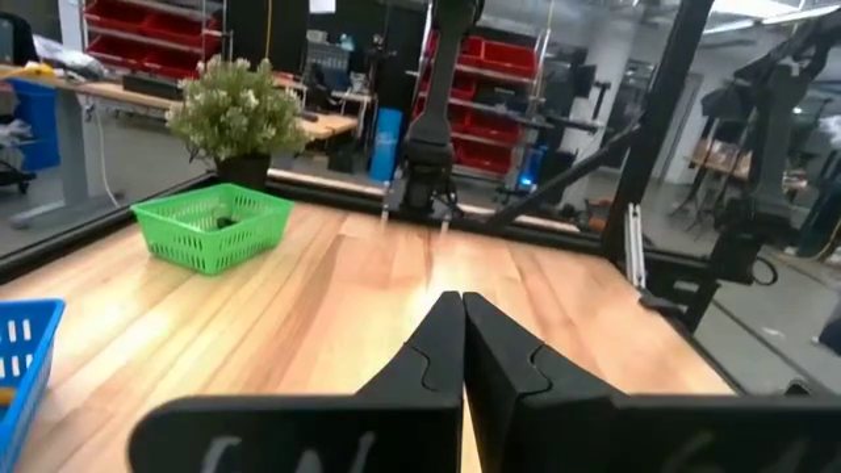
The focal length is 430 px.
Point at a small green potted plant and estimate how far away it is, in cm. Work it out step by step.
Location: (234, 118)
Edge pixels: (199, 158), (273, 84)
Apparent span = √((273 − 199)² + (158 − 84)²) = 105 px
Actual span ≈ 15.7 cm
Depth = focal length × actual span / apparent span = 430 × 15.7 / 105 = 64.3 cm
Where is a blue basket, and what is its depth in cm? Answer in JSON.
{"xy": [30, 317], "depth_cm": 28.1}
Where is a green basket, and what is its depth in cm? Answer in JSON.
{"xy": [188, 241], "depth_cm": 44.8}
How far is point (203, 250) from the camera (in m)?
0.448
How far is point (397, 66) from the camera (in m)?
4.631
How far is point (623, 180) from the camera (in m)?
0.737
